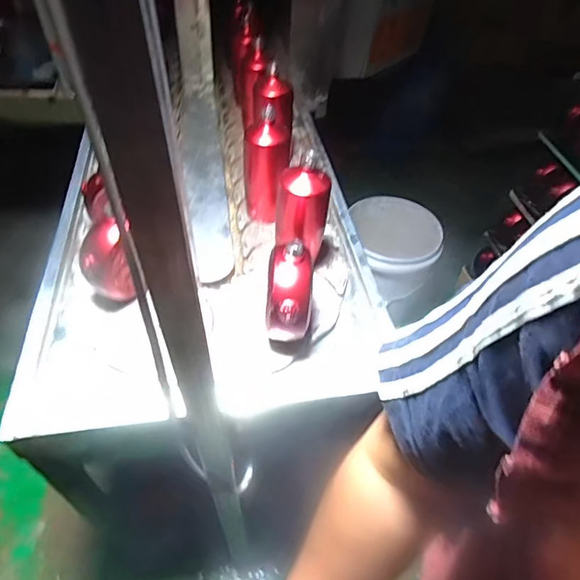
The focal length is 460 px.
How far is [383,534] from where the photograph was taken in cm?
32.8

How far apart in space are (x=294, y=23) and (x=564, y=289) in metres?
1.480

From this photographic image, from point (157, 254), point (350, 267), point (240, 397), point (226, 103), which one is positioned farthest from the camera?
point (226, 103)

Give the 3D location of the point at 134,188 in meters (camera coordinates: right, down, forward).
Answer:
(-0.091, -0.059, 0.267)

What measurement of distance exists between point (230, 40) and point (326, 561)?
4.060 feet

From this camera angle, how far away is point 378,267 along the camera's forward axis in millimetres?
1297

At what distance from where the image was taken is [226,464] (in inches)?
25.36

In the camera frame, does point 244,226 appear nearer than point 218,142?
Yes

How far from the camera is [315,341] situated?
689mm

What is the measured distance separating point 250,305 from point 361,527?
0.477 meters

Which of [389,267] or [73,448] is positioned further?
[389,267]

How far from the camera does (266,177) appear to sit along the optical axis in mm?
809

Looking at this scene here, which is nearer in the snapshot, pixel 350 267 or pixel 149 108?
pixel 149 108

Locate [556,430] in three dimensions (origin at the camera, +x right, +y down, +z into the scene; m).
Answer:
(0.085, 0.045, 0.146)

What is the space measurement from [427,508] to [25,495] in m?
1.167

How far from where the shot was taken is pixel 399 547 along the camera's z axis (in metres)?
0.327

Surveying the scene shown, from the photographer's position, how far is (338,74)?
161.9 cm

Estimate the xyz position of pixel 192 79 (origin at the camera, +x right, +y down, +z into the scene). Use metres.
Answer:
(-0.258, -0.558, 1.208)

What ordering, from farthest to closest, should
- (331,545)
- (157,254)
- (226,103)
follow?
(226,103) > (331,545) > (157,254)

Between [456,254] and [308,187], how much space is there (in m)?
1.044

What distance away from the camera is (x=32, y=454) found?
599 millimetres

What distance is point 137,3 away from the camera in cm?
19.8

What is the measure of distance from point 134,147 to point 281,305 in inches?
14.98
